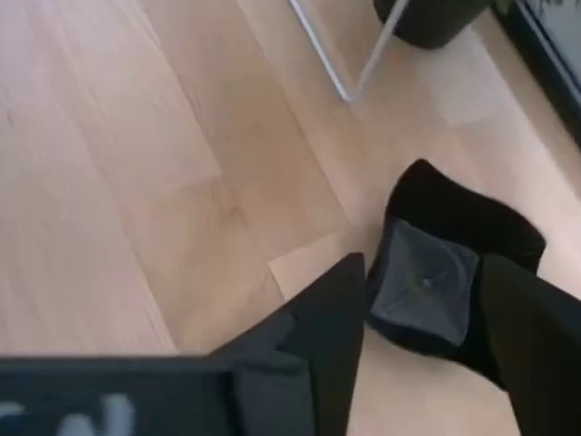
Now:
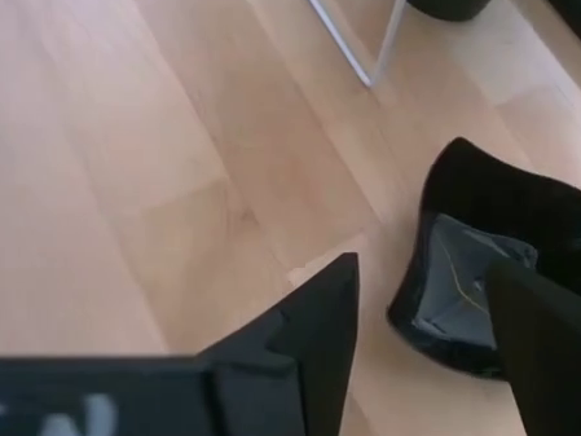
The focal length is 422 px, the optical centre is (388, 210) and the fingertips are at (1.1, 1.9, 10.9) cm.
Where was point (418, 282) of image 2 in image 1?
[378, 277]
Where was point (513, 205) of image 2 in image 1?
[460, 219]
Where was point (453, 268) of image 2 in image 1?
[409, 266]
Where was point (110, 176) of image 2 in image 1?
[115, 169]
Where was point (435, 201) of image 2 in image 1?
[398, 210]
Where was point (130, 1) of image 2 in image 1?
out of view
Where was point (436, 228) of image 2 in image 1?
[397, 232]
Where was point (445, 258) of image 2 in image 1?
[403, 257]
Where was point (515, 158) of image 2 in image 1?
[467, 177]
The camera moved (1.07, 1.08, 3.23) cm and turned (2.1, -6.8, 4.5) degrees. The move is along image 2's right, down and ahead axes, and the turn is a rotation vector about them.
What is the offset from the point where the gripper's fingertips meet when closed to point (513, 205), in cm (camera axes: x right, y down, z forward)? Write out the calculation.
In image 1: (460, 219)
Lens distortion: small
Corrected for the turn = (460, 219) rotated by (-2.1, 6.8, -4.5) degrees = (514, 227)
Parallax in y = 227 - 205 = 22 px
Pixels from centre = 227 - 210 = 17 px
Depth = (focal length * move down - pixels from centre * move ahead) / parallax = (422 * 1.08 - 17 * 3.23) / 22 = (455.76 - 54.91) / 22 = 400.85 / 22 = 18.2 cm
Right of the camera = (x - centre x) * depth / focal length = (513 - 388) * 18.2 / 422 = 5.4 cm
Down from the camera = (y - centre y) * depth / focal length = (205 - 210) * 18.2 / 422 = -0.2 cm
Offset = (right, down, depth) - fingertips = (5.4, -0.2, 18.2) - (1.1, 1.9, 10.9) = (4.3, -2.1, 7.3) cm
Would the fingertips close on that exact spot? no
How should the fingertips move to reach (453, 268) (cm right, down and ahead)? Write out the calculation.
In image 1: (409, 266)
Lens distortion: small
Corrected for the turn = (409, 266) rotated by (-2.1, 6.8, -4.5) degrees = (465, 279)
Parallax in x = 465 - 453 = 12 px
Pixels from centre = 465 - 388 = 77 px
Depth = (focal length * move right - pixels from centre * move ahead) / parallax = (422 * 1.07 - 77 * 3.23) / 12 = (451.54 - 248.71) / 12 = 202.83 / 12 = 16.9 cm
Right of the camera = (x - centre x) * depth / focal length = (453 - 388) * 16.9 / 422 = 2.6 cm
Down from the camera = (y - centre y) * depth / focal length = (268 - 210) * 16.9 / 422 = 2.3 cm
Offset = (right, down, depth) - fingertips = (2.6, 2.3, 16.9) - (1.1, 1.9, 10.9) = (1.5, 0.4, 6.0) cm
Would the fingertips close on that exact spot? no
